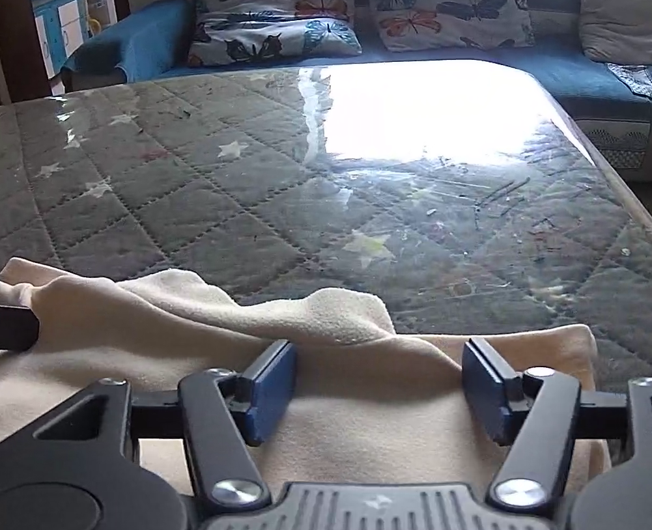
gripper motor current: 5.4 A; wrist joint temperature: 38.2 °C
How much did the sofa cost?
Can't tell from a photo.

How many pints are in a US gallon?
There are 8 pints in a US gallon.

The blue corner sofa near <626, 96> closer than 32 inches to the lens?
No

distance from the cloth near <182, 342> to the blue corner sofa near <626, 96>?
Best guess: 58.8 inches.

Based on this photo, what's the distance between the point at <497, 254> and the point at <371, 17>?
Estimated: 65.4 inches.

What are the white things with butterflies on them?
Cushions.

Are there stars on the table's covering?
Yes, there are.

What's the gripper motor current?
The gripper motor current is 5.4 A.

